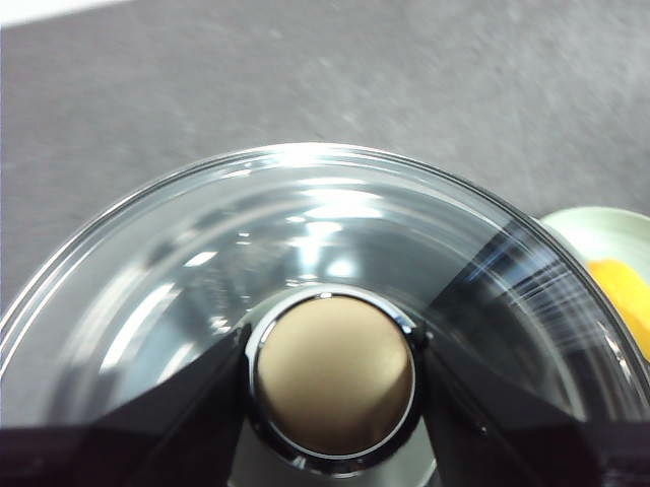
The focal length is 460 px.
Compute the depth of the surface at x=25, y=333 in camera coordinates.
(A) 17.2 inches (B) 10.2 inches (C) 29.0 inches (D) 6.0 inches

D

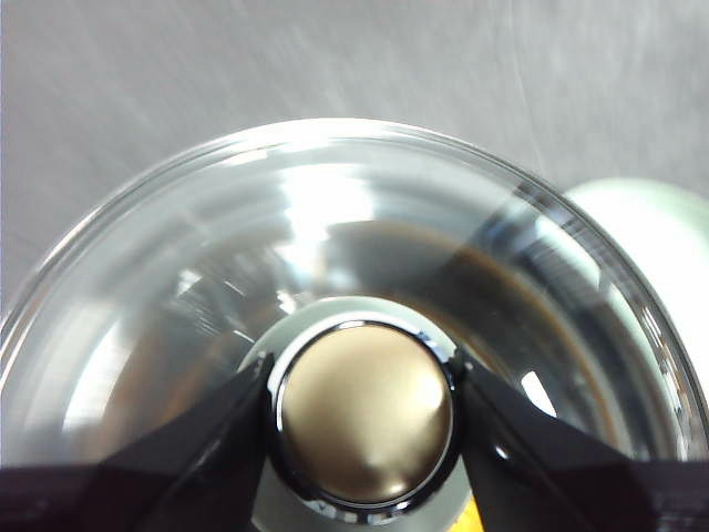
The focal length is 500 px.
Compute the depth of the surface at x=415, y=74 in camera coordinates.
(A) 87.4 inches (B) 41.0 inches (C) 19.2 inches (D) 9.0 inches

C

